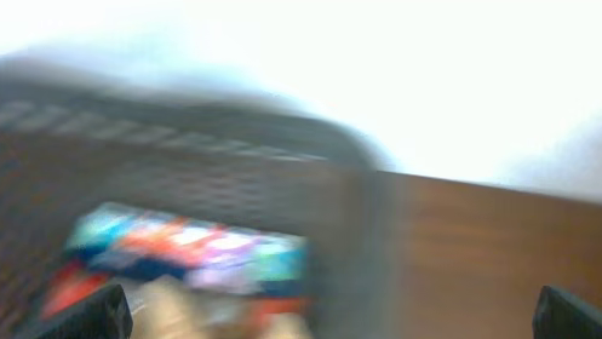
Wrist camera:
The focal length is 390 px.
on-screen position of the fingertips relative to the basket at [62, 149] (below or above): Below.
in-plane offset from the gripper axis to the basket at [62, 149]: 11.4 inches left; 3.5 inches down.
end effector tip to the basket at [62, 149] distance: 16.9 inches.
